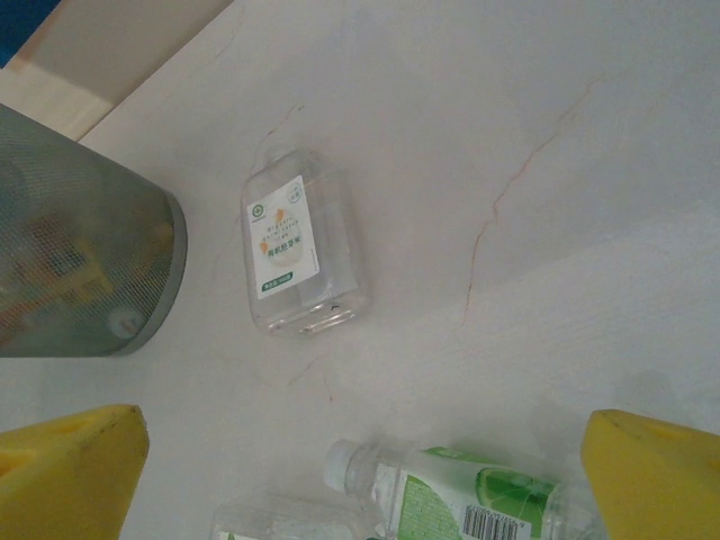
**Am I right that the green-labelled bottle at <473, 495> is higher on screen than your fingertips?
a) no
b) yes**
a) no

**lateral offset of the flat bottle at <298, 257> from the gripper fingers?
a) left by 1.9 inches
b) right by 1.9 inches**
a) left by 1.9 inches

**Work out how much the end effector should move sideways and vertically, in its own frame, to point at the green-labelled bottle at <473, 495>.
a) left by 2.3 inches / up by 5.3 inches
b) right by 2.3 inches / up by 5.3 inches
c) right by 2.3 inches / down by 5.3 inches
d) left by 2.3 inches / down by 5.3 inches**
c) right by 2.3 inches / down by 5.3 inches

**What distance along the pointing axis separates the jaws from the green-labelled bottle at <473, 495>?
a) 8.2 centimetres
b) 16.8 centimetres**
a) 8.2 centimetres

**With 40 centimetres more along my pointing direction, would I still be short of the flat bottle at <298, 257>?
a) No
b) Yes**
a) No

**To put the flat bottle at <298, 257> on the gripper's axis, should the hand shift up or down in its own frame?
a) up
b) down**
b) down

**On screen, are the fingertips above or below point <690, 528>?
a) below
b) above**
b) above

